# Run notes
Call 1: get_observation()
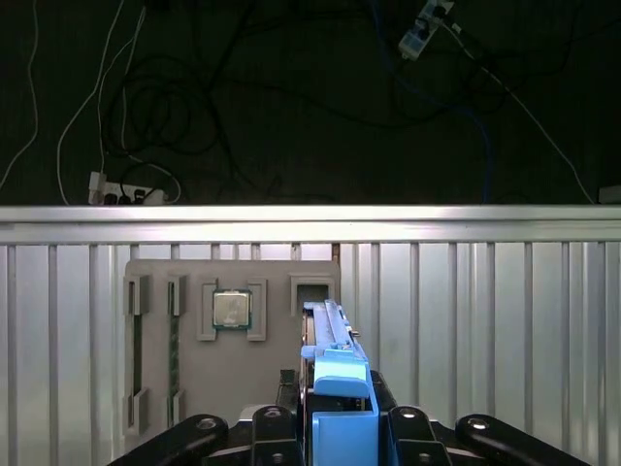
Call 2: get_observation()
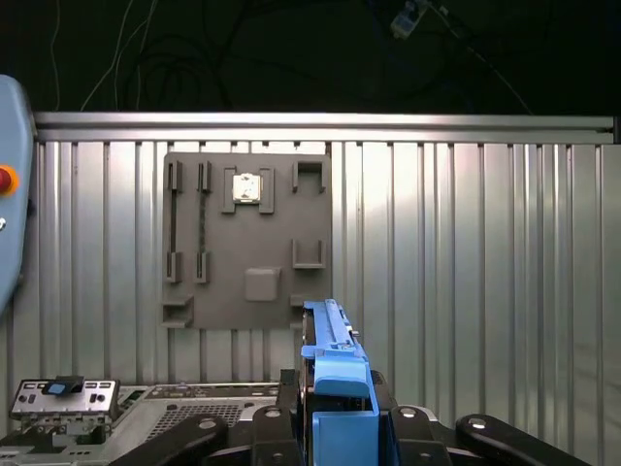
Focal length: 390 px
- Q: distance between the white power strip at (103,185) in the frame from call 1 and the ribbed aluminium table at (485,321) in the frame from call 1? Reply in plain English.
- distance from the white power strip at (103,185) in the frame from call 1 to the ribbed aluminium table at (485,321) in the frame from call 1 is roughly 115.4 centimetres
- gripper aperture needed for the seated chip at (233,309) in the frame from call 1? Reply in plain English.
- The breadth of the seated chip at (233,309) in the frame from call 1 is about 3.5 centimetres.
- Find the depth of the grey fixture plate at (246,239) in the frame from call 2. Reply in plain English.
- The grey fixture plate at (246,239) in the frame from call 2 lies at roughly 47.3 centimetres from the camera.
